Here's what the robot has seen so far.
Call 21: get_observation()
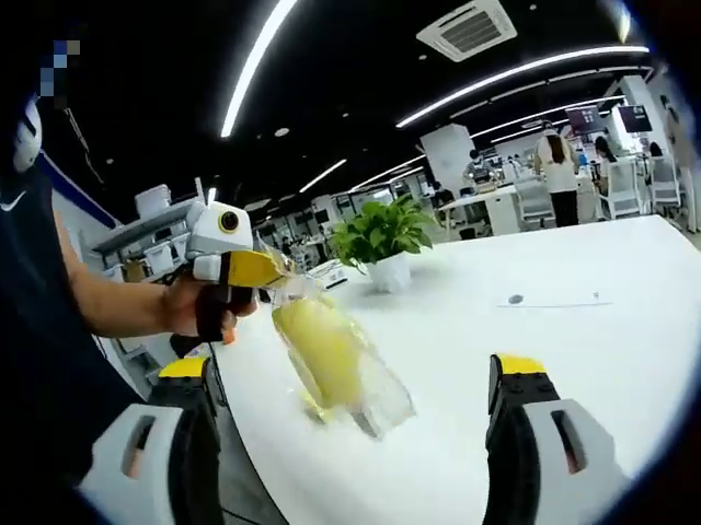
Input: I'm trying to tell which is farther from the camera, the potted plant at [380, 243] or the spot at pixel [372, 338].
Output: The potted plant at [380, 243]
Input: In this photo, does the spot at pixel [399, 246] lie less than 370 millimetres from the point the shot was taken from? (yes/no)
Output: No
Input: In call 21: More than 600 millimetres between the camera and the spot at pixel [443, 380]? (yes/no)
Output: No
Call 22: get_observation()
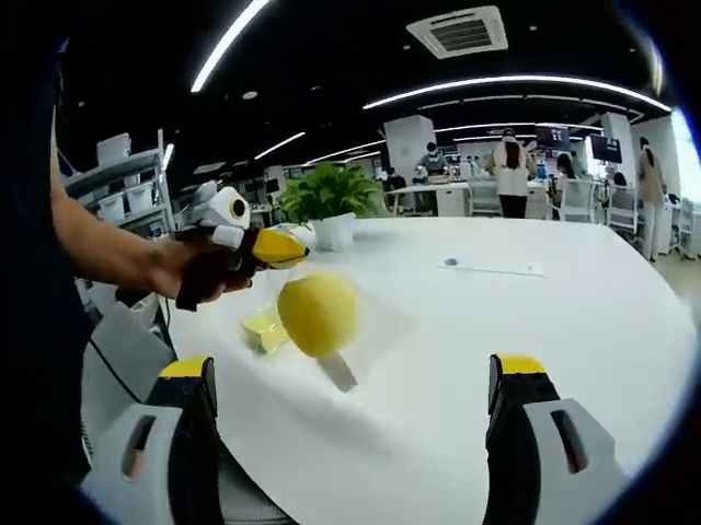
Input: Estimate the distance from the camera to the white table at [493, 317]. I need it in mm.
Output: Roughly 321 millimetres
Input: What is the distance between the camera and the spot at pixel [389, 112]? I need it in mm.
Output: Roughly 4501 millimetres
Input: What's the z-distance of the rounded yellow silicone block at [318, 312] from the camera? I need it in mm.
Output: Roughly 187 millimetres
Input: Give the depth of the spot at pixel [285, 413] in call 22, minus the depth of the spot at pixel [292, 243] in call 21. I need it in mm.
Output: -5198 millimetres
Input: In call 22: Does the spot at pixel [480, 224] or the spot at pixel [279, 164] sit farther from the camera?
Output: The spot at pixel [279, 164]
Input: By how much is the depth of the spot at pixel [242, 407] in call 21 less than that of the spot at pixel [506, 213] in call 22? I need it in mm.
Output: 1819 millimetres
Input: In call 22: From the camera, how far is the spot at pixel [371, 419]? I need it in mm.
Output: Roughly 209 millimetres
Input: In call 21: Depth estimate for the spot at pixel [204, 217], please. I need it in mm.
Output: Roughly 213 millimetres
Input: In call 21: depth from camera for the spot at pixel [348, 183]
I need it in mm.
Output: Roughly 5461 millimetres
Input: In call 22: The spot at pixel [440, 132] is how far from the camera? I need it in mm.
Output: Roughly 5231 millimetres
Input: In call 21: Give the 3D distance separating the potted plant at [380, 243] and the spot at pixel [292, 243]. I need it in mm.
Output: Roughly 4940 millimetres
